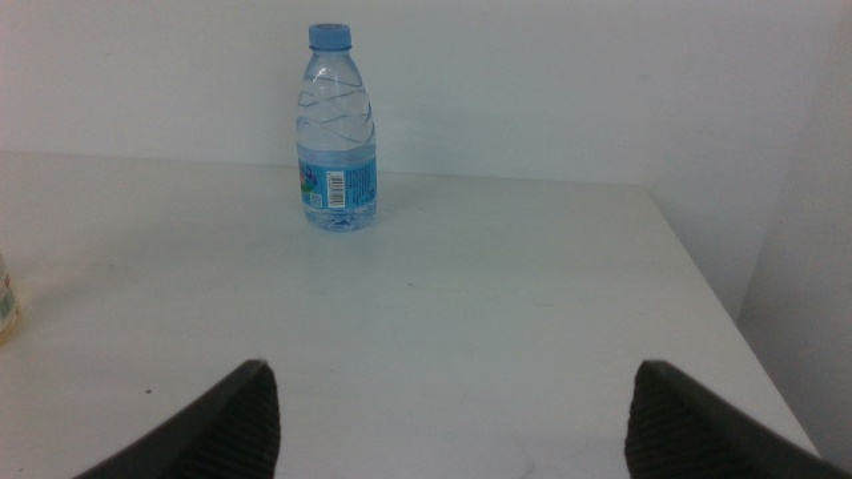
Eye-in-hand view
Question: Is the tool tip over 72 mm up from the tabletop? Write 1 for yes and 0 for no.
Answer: 1.

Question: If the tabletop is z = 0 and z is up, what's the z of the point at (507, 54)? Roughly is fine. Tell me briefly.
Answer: It's 131 mm up.

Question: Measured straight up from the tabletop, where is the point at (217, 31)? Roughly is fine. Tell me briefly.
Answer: Its height is 139 mm.

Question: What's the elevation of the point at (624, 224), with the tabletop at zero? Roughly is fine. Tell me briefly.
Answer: Its height is 0 mm.

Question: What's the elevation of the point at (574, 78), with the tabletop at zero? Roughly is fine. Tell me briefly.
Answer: Its height is 111 mm.

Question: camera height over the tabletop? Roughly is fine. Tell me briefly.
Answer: It's 242 mm up.

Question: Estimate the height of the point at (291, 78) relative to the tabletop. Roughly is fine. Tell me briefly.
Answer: Its height is 97 mm.

